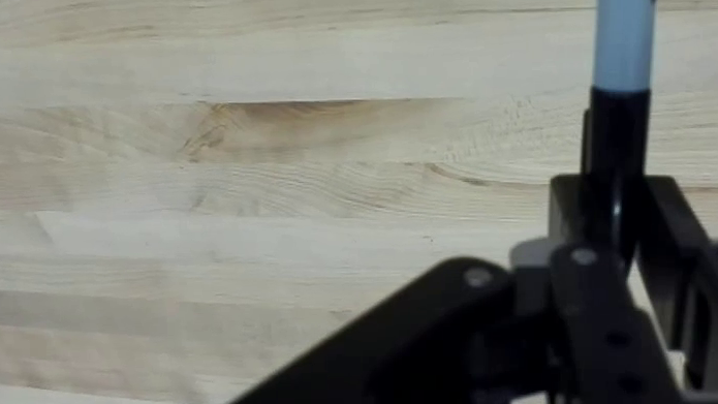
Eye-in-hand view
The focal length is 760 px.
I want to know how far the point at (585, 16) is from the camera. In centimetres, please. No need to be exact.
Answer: 34cm
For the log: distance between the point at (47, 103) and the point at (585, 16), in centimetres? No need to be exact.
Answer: 35cm
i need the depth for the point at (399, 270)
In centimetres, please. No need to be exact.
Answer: 50cm
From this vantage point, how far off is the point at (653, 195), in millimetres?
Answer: 150mm
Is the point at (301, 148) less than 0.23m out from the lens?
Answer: no
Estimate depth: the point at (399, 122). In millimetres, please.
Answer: 421mm
